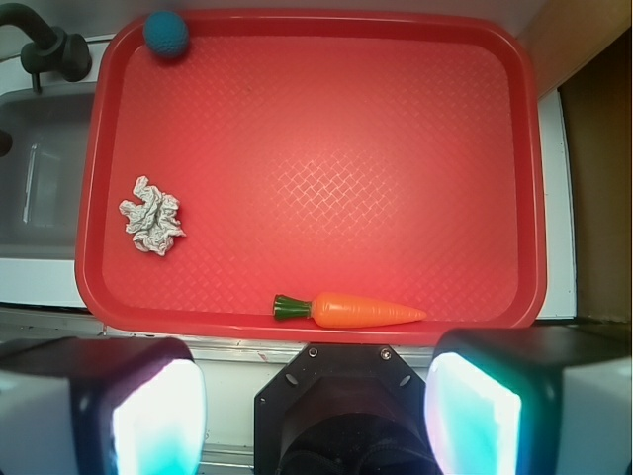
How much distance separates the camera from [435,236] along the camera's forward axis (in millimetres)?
286

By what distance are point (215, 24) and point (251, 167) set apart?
0.483ft

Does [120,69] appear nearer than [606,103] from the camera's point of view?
No

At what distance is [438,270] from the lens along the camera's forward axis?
0.28 m

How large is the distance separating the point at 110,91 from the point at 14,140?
12.3 cm

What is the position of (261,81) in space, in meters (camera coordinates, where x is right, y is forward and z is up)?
(-0.037, 0.305, 0.152)

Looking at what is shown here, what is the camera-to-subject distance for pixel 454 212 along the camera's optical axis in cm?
28.8

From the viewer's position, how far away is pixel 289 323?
272mm

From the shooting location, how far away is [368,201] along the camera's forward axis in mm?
291

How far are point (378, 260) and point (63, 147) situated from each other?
1.068 ft

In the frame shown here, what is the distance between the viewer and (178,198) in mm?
297

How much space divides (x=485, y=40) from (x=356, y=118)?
152mm

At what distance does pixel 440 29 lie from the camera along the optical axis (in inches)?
11.68

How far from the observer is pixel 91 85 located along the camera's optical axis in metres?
0.32

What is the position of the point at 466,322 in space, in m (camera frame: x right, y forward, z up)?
(0.142, 0.275, -0.068)

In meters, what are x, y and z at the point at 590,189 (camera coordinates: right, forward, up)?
(0.261, 0.271, 0.047)

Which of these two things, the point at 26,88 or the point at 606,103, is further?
the point at 26,88

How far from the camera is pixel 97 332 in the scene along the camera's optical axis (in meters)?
0.29

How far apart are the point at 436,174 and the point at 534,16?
7.23 inches

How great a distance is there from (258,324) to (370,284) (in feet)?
0.33
